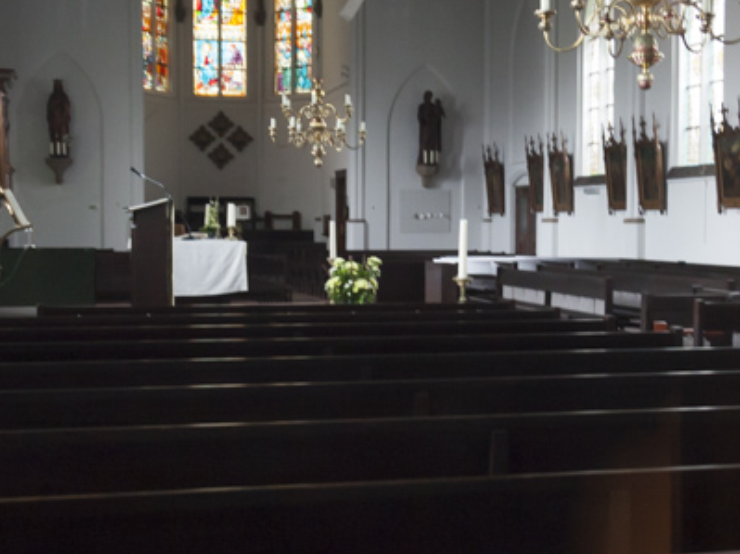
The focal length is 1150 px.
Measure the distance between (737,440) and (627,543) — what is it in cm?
94

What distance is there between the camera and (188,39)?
25.3 m

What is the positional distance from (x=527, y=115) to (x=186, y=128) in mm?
8461

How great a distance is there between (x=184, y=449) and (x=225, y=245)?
37.1 ft

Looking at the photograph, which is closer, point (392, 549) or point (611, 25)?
point (392, 549)

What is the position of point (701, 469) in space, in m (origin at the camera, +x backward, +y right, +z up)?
(-2.33, 0.68, -0.40)

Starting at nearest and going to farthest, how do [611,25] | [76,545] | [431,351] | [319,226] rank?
[76,545], [431,351], [611,25], [319,226]

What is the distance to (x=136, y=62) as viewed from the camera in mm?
19895

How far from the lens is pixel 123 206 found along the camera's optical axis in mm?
19563

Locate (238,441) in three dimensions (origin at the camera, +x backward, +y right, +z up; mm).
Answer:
(-2755, -314, -396)

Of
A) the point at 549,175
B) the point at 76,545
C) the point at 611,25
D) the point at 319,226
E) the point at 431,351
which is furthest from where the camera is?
the point at 319,226

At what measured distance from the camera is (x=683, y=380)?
11.7 feet

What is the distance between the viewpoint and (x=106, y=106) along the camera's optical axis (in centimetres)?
1967

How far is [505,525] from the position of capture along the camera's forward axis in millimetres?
2231

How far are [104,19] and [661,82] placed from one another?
972 centimetres

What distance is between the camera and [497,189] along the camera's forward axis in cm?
2113

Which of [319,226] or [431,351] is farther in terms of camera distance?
[319,226]

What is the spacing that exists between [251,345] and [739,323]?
2.92 meters

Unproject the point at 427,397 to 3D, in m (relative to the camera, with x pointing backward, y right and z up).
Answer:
(-3.42, 0.17, -0.36)

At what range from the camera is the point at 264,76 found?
84.1 ft

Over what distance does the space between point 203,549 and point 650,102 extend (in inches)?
558

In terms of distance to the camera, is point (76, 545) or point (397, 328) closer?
point (76, 545)

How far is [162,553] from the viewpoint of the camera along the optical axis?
6.93ft
